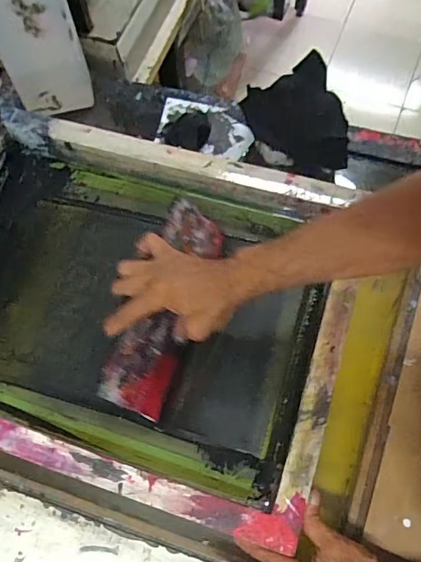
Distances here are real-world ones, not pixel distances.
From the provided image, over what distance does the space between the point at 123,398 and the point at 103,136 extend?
33.6cm

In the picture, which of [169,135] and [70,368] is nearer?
[70,368]

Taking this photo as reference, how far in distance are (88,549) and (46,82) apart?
575 mm

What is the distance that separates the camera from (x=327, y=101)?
1.882 ft

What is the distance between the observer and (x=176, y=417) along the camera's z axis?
0.466 metres

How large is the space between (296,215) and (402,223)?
6.81 inches

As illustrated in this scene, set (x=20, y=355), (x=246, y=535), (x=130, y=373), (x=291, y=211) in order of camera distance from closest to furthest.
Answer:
(x=246, y=535), (x=130, y=373), (x=20, y=355), (x=291, y=211)

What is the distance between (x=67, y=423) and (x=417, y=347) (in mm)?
408

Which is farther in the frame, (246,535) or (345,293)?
(345,293)

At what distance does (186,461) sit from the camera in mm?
449

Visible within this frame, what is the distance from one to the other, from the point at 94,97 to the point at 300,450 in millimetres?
535

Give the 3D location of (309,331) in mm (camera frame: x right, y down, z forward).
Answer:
(113, 61, 502)

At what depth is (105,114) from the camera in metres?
0.647

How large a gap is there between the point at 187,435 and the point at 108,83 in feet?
1.649

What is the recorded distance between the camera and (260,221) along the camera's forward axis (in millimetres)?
576

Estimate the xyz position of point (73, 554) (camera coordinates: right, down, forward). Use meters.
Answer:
(-0.145, 0.291, 0.414)

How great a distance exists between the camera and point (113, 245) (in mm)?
549

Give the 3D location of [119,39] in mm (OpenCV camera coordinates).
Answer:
(-139, -352, 722)

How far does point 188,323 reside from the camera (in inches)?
17.24

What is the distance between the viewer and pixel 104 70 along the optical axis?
69.3 cm

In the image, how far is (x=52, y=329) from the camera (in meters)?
0.515

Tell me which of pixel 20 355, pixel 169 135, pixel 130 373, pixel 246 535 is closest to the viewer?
pixel 246 535

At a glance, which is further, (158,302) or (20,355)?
(20,355)
